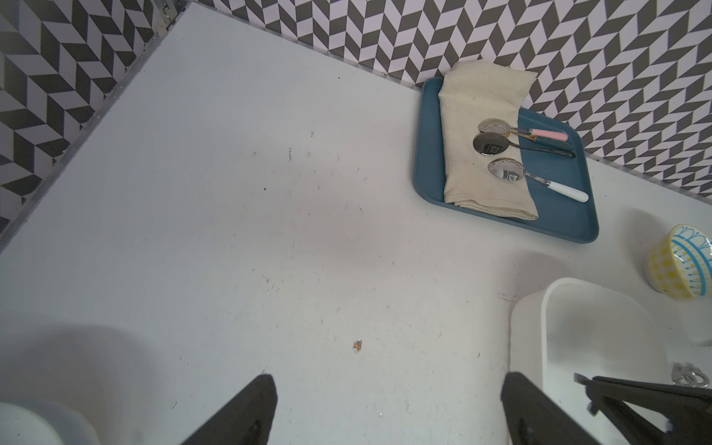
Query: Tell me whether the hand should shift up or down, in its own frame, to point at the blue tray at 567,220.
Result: down
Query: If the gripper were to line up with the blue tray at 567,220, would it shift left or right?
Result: right
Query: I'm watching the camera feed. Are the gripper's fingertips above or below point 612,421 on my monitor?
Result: above
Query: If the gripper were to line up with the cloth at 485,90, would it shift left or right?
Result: right
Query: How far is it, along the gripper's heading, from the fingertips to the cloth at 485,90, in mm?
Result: 394 mm
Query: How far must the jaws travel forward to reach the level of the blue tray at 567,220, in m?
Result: 0.301 m
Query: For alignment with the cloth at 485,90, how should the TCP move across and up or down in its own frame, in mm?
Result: 192 mm to the right, then 95 mm up
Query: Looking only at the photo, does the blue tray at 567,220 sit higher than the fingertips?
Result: yes
